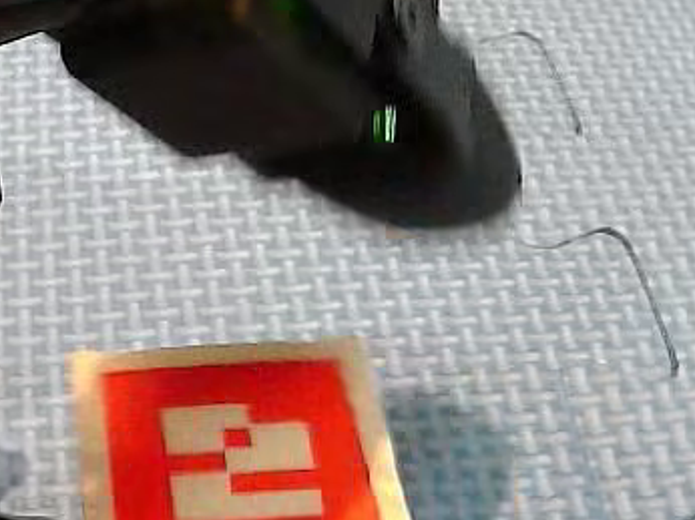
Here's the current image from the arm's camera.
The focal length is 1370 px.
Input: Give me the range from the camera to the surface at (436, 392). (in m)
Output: Approximately 0.205 metres
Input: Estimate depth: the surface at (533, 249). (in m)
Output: Approximately 0.232 metres
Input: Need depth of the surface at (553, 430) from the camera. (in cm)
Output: Approximately 20.3 centimetres
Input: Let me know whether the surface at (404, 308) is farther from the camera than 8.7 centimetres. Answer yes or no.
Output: Yes
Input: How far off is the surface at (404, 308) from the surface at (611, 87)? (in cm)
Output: Approximately 8.4 centimetres
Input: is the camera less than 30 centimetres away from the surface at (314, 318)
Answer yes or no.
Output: Yes
